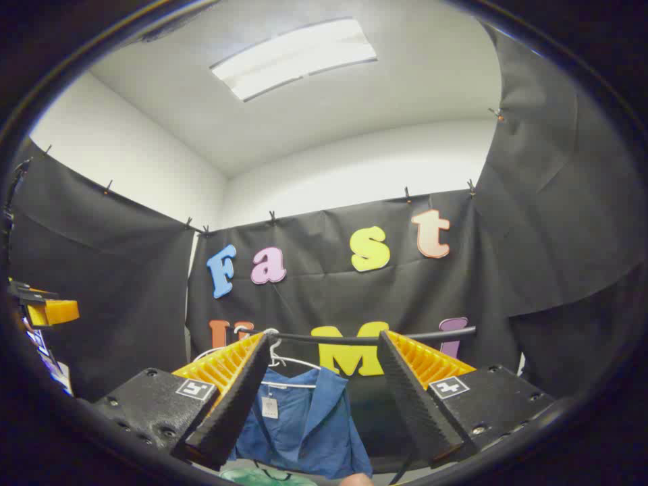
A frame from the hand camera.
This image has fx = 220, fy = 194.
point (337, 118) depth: 2150 mm
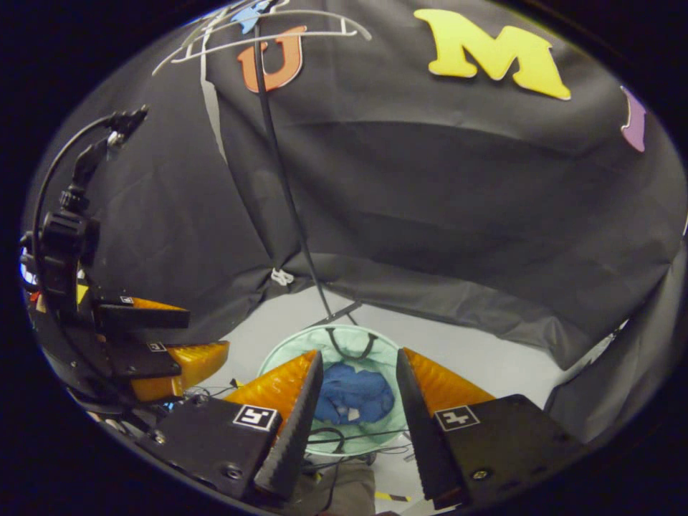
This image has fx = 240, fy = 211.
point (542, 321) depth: 665 mm
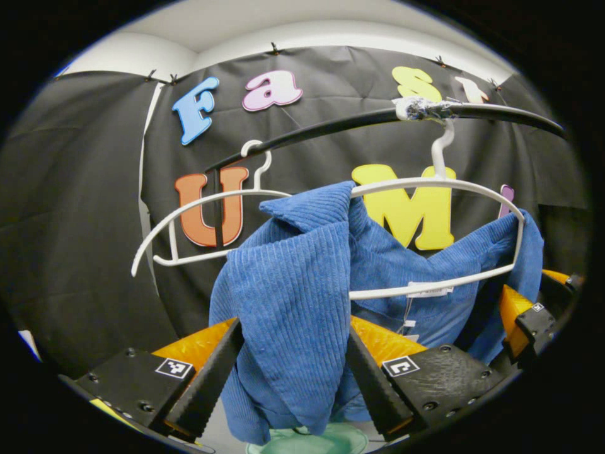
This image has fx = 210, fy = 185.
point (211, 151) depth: 592 mm
